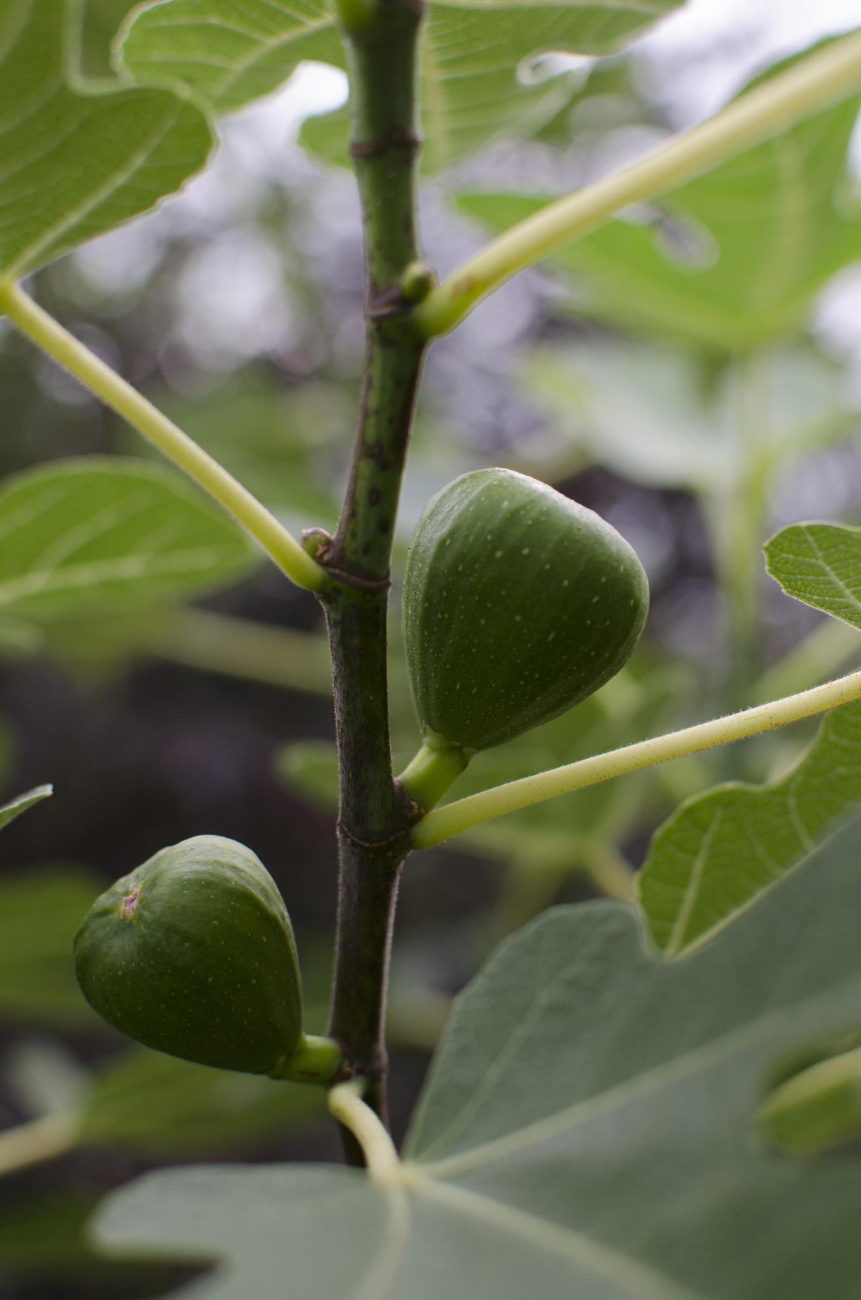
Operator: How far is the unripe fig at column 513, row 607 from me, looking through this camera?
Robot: Close to 253mm.
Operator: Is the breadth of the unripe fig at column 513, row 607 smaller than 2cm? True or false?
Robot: false
